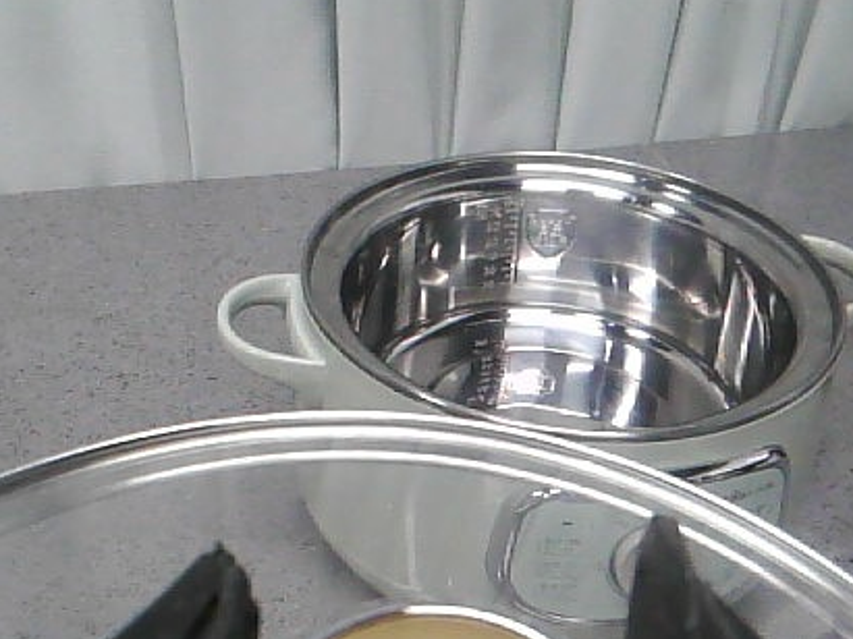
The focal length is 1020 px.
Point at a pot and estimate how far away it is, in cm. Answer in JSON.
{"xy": [596, 301], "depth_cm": 54.2}
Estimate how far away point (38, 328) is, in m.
0.62
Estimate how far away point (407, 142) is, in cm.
81.9
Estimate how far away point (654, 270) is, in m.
0.53
